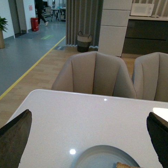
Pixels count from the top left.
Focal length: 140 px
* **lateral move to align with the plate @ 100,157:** right 7.1 cm
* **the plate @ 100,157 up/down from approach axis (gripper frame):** down 35.0 cm
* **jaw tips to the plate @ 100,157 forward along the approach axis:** 19.2 cm
